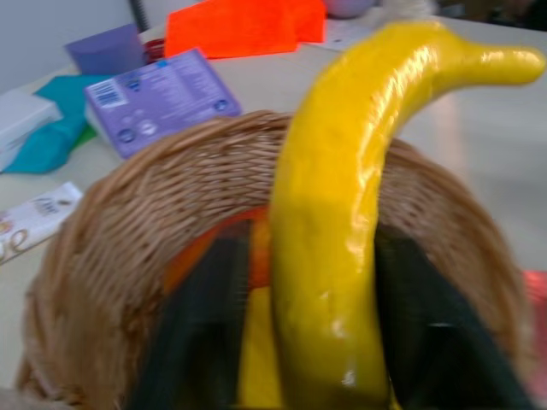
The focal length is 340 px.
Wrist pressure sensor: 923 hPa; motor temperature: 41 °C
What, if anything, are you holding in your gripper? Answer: I am holding a glossy yellow banana.
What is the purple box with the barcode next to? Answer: The purple box is next to the wicker basket.
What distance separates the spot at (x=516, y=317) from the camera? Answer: 12.1 cm.
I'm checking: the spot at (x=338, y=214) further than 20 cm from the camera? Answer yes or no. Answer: No.
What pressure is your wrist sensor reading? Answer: My wrist pressure sensor reads 923 hPa.
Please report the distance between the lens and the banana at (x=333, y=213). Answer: 8.0 cm.
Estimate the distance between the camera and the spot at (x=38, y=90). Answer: 44.9 cm.
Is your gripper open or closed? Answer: Closed on an object.
